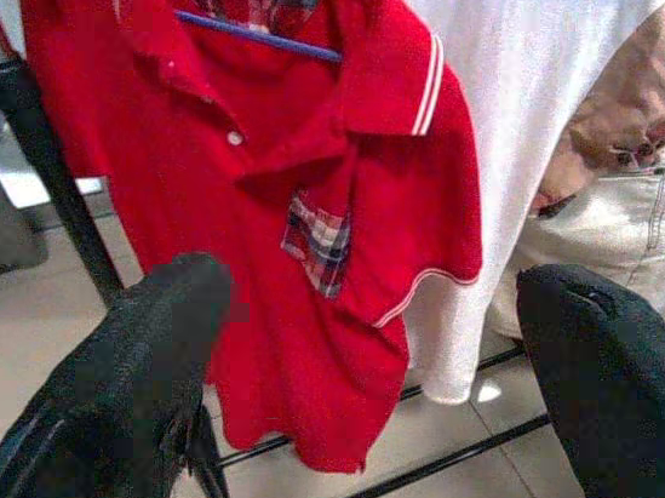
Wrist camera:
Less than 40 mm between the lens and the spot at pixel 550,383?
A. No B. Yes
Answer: A
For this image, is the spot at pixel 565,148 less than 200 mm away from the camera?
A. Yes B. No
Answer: B
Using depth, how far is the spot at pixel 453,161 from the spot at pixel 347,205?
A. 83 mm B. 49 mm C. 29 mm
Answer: A
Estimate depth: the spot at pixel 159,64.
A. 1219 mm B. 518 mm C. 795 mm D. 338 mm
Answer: D
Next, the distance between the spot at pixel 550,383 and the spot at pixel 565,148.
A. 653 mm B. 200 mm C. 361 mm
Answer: C
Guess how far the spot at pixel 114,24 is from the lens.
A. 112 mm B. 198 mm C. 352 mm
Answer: C
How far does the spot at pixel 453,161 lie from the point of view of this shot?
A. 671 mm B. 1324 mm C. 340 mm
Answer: C
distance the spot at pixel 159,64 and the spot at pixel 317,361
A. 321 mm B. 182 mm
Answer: A
